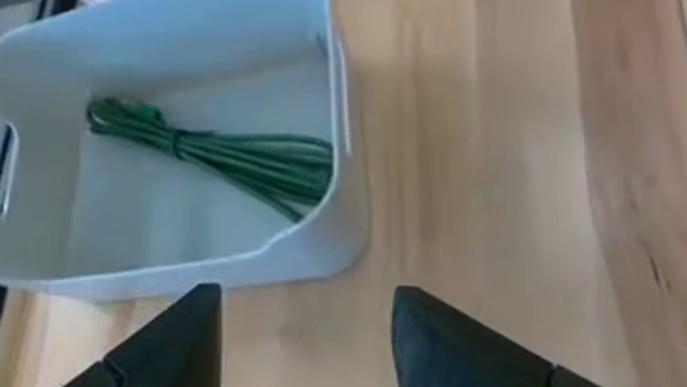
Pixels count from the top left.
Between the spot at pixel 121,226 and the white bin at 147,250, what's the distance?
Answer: 2.6 cm
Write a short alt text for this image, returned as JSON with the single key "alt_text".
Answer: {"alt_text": "A bundled green cord inside a white plastic bin on a wooden surface, with two dark gripper fingers in the foreground"}
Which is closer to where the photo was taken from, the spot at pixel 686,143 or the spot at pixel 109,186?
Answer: the spot at pixel 686,143
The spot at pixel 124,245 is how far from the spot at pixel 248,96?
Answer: 10.9 cm
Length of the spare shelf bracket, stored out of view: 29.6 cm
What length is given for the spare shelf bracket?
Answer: 29.6 cm
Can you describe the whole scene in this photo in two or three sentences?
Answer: A white plastic bin with rounded corners sits on a light wooden surface, holding a bundle of green cord tied around its middle. Two dark gripper fingers reach in from the bottom edge of the photo.
